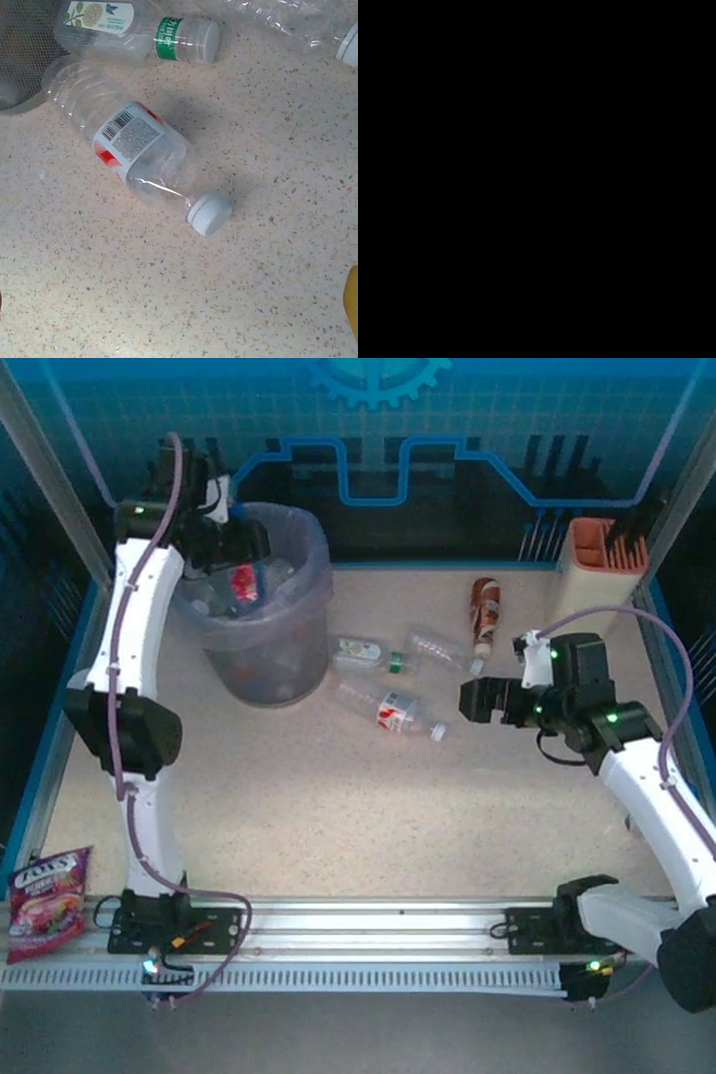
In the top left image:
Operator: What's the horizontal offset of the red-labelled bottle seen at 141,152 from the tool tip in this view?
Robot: Left 20 millimetres
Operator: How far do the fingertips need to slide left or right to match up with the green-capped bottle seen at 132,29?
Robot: Left 33 millimetres
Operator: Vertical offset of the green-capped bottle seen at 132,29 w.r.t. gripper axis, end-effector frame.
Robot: Up 32 millimetres
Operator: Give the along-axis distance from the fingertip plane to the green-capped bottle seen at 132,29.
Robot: 274 millimetres
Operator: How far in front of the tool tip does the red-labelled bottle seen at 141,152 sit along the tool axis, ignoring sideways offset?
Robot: 176 millimetres
